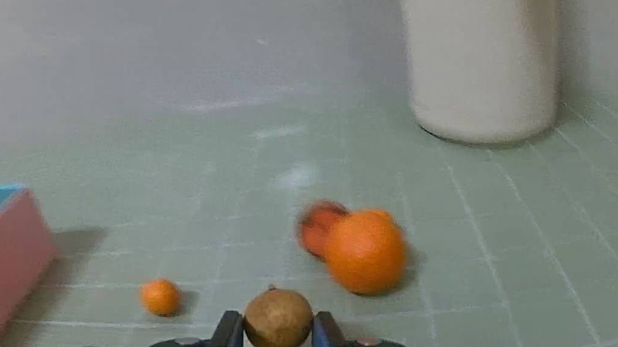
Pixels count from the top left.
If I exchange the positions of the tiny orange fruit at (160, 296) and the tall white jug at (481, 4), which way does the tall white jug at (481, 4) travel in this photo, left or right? left
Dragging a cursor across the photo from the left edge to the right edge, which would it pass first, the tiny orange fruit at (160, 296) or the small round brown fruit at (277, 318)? the tiny orange fruit
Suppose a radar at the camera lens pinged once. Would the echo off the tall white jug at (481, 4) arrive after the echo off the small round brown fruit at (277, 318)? yes
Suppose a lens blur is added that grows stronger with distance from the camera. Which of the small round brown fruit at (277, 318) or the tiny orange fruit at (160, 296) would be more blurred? the tiny orange fruit
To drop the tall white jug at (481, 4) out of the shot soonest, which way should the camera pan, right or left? left
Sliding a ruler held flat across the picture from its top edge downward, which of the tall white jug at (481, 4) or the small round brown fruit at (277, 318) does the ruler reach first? the tall white jug
